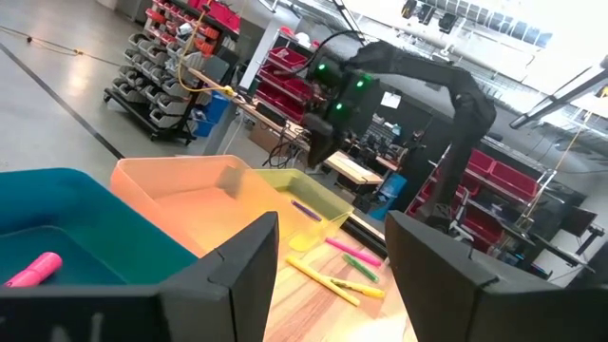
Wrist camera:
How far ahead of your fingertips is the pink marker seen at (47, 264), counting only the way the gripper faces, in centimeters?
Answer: 12.0 cm.
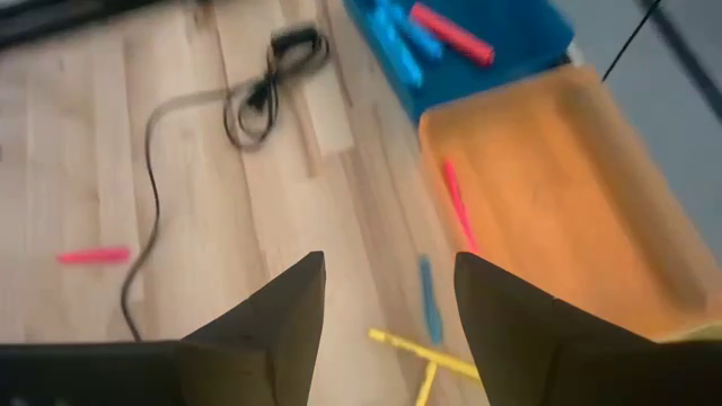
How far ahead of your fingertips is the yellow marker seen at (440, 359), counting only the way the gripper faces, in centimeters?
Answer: 18.2 cm.
